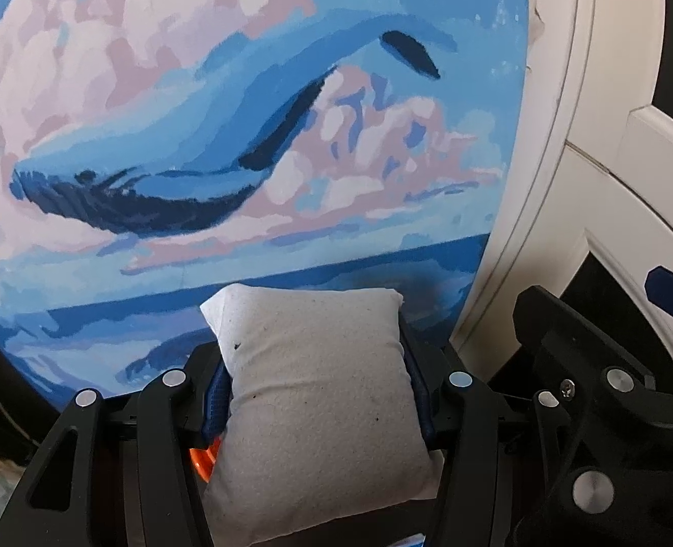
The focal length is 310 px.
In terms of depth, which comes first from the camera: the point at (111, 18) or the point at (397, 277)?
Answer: The point at (111, 18), by the look of it.
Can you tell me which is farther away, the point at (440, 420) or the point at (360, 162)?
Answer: It's the point at (360, 162).
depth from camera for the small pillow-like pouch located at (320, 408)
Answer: Approximately 2.9 inches.
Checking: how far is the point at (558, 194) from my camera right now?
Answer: Its depth is about 10.5 inches.
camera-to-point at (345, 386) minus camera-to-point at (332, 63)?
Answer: Roughly -2.2 inches.
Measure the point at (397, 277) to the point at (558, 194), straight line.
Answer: Around 8.2 inches, point to point.
